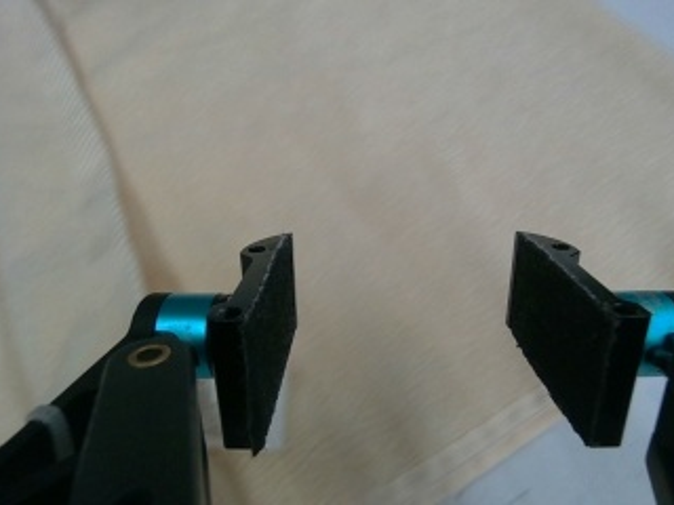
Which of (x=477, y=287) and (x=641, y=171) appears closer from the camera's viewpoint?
(x=477, y=287)

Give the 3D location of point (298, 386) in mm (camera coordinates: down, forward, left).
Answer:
(48, 165, 14)

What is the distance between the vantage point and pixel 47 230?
20.3cm

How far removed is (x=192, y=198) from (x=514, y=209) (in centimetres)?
14.3

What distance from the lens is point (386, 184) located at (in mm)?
206

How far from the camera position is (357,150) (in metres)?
0.217

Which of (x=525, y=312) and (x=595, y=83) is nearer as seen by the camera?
(x=525, y=312)

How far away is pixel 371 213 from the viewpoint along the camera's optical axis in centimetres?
19.9

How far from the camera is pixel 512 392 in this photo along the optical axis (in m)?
0.160

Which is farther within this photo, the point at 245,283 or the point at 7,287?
the point at 7,287

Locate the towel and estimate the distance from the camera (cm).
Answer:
[331, 137], 22.1 cm

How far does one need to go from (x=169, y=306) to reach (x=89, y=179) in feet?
0.540

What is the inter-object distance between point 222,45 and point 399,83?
0.339 ft

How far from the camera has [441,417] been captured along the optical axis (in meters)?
0.157

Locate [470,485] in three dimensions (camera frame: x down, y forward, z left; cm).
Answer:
(7.6, 14.7, -4.4)

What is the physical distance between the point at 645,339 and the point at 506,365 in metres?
0.096

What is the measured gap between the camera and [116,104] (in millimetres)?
240

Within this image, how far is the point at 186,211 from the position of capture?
0.670 ft
